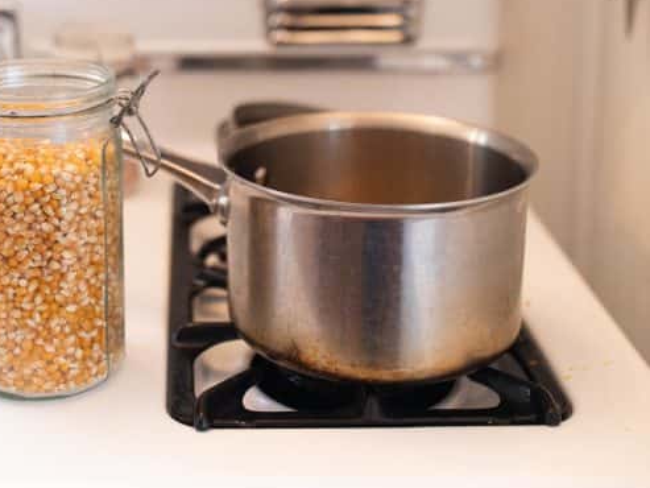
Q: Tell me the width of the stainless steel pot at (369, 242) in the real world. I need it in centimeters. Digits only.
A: 16
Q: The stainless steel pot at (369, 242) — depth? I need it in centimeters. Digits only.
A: 111
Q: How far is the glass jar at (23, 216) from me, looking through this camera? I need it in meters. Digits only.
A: 1.13
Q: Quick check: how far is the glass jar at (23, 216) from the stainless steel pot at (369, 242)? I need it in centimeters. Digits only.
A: 20
